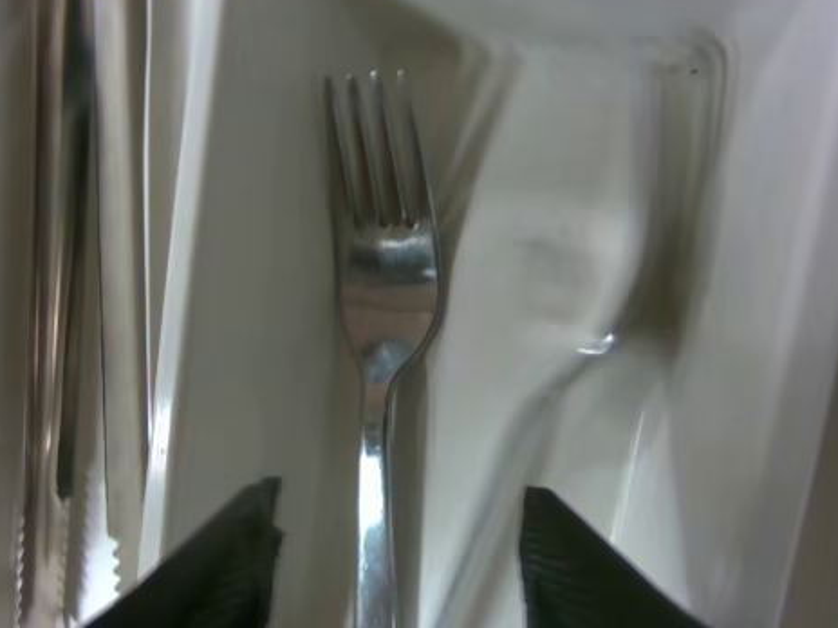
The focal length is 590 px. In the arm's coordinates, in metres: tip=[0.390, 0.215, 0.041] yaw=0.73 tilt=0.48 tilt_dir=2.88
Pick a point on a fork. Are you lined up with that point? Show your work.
Fork: pixel (387, 251)
Spot straight below the gripper: (448, 438)
Offset right in the picture ≈ -0.015 m
Offset up in the picture ≈ 0.045 m
Picture right, in the arm's axes = (cos(yaw), sin(yaw)) = (cos(0.73), sin(0.73)) = (0.745, 0.667)
Picture up, in the arm's axes = (-sin(yaw), cos(yaw)) = (-0.667, 0.745)
Move = offset right × picture right + offset up × picture up = -0.015 × (0.745, 0.667) + 0.045 × (-0.667, 0.745) = (-0.041, 0.024) m
New position = tip + move = (0.390, 0.215) + (-0.041, 0.024) = (0.349, 0.239) m
Distance to move = √((-0.041)² + 0.024²) = 0.048 m
Lined up (within 0.02 m)? 0.048 ≥ 0.02, so no
